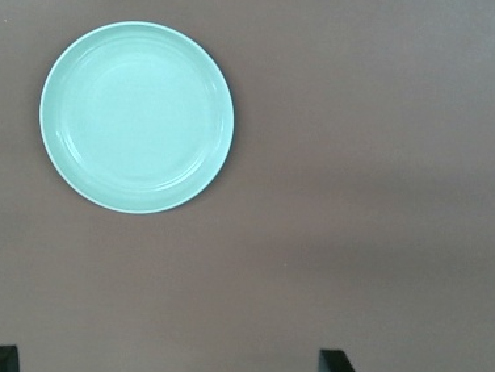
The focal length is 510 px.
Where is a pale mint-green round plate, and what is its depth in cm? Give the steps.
Position in the image: (134, 100)
Edges: (40, 117), (233, 117)
Span in the image = 233 - 40 = 193 px
Actual span ≈ 19.9 cm
Distance = focal length * actual span / span in the image = 510 * 19.9 / 193 = 52.6 cm
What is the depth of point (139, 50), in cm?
52.4
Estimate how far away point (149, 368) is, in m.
0.626
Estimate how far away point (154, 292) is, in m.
0.600
